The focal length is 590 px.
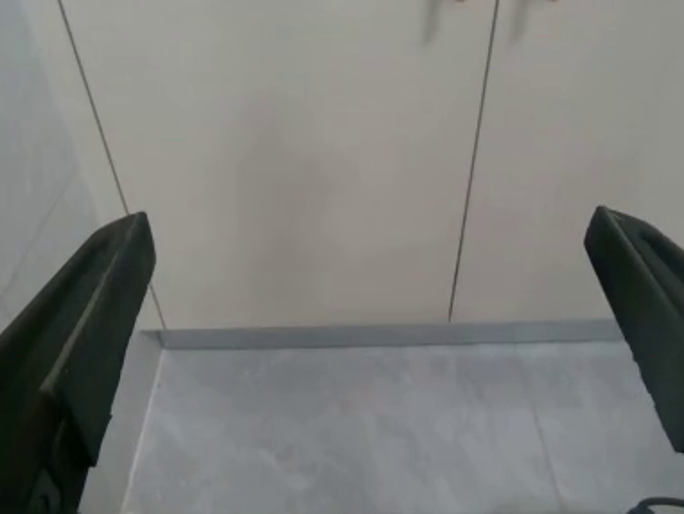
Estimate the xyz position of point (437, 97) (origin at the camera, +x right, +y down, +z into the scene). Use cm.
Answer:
(9.0, -15.2, 56.7)

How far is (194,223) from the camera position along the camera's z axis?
65.8 cm

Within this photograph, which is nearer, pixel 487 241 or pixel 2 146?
pixel 2 146

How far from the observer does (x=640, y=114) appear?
59.7 cm

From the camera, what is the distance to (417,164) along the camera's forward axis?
0.62 meters

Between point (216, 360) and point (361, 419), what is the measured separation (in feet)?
0.78

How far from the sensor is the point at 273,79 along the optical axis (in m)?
0.55

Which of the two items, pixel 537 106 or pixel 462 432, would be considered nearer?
pixel 537 106

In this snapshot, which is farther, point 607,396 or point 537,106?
point 607,396

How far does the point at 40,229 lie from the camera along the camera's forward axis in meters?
0.54

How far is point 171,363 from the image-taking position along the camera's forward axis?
879 mm

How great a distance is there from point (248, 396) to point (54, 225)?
15.54 inches

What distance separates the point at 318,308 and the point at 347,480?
8.99 inches

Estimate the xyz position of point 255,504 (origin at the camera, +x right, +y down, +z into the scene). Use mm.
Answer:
(-110, 313, 741)

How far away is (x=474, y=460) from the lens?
2.590ft

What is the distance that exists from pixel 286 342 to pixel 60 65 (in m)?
0.52

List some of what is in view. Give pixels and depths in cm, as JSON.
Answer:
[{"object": "double cabinet doors", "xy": [476, 124], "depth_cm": 59.0}]

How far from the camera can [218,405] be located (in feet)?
2.75
